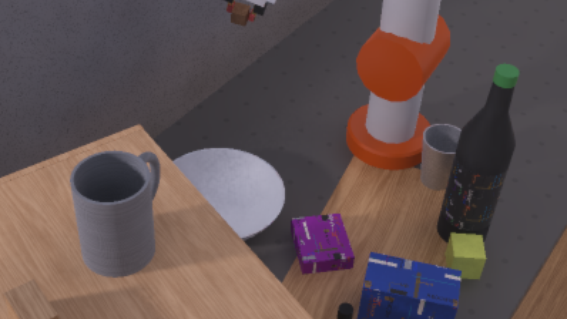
The cup at pixel column 435, row 160 sits 1.3 m from the camera.
The mug at pixel column 120, row 224 sits 0.7 m from the camera.
The box at pixel column 409, row 295 sits 1.1 m from the camera.
The spot at column 465, row 262 sits 1.2 m from the camera.
The spot at column 230, row 100 sits 1.5 m from the camera.
